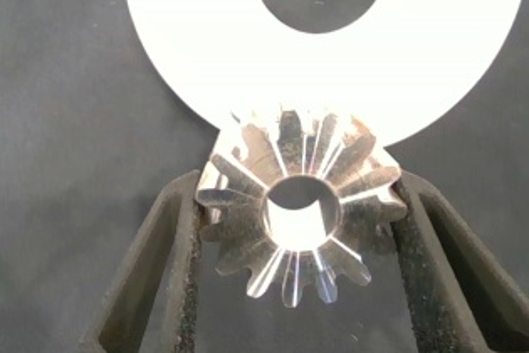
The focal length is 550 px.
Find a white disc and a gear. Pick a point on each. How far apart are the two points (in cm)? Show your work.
White disc: pixel (388, 69), depth ≈ 19.5 cm
Gear: pixel (288, 152), depth ≈ 10.5 cm
Gap in the image plane ≈ 5.9 cm
Depth gap = 19.5 - 10.5 = 9.0 cm
Distance = √(gap in the image plane² + depth gap²) = √(5.9² + 9.0²) = 10.8 cm
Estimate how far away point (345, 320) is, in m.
0.23
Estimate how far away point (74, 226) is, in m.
0.23
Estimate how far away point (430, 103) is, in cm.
19.7
